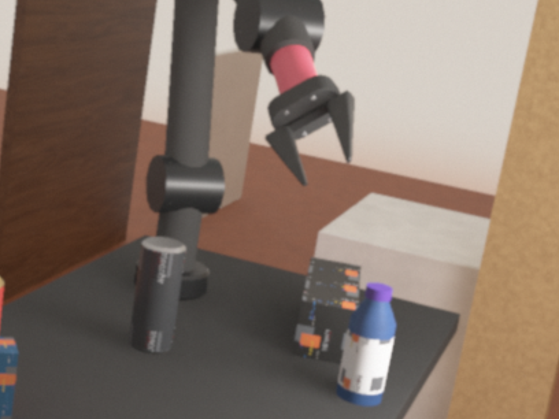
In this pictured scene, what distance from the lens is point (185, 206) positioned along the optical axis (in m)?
1.623

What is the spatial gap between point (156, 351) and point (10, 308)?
0.211m

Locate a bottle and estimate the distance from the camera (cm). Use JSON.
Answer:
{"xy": [367, 348], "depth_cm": 137.4}

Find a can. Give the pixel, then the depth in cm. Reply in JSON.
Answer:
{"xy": [156, 295], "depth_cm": 141.4}

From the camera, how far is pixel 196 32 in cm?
160.7

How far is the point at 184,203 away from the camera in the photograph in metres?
1.617

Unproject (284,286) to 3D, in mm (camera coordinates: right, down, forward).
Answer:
(7, 115, 1780)

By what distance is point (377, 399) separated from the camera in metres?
1.398

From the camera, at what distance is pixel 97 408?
4.133 ft

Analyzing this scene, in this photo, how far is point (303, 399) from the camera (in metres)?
1.380

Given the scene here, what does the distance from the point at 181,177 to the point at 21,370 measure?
0.394 m

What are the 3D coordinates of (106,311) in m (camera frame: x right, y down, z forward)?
(-0.226, 0.133, 1.551)

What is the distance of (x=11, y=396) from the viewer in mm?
1157

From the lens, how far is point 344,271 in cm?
164.3
